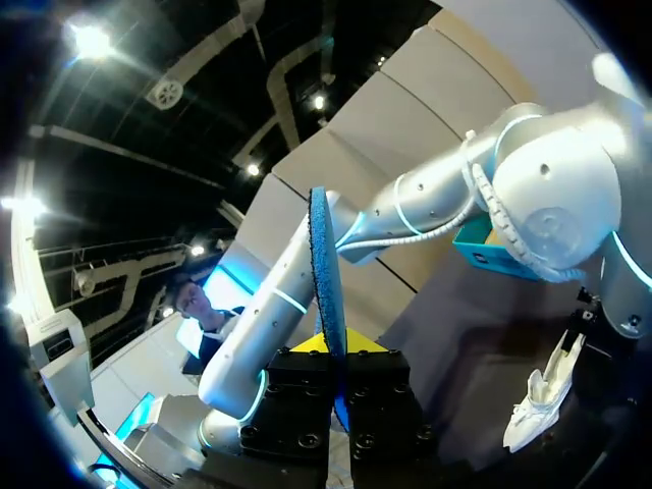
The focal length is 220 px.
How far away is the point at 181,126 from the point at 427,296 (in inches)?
181.01

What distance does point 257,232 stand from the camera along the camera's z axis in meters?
1.816

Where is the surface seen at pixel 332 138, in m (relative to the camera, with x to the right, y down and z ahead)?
(-0.069, -1.028, 1.771)

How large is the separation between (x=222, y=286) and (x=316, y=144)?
1.527 metres

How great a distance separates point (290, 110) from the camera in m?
4.511

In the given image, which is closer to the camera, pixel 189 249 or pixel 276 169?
pixel 276 169

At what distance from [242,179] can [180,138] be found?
8.226ft

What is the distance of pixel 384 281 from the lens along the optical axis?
1.760 metres

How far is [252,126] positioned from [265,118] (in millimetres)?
383

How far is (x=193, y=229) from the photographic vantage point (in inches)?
201.21

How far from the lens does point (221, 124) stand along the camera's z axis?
3.496 meters

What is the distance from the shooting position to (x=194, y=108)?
2.601m

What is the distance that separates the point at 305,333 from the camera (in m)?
1.946

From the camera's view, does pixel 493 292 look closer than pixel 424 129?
Yes

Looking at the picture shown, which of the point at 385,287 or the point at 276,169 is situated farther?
the point at 385,287

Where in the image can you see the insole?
[326, 265]

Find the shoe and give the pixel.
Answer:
(539, 406)

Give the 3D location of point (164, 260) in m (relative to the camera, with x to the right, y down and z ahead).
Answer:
(-5.221, 0.288, 4.805)

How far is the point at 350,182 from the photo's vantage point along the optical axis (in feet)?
5.705
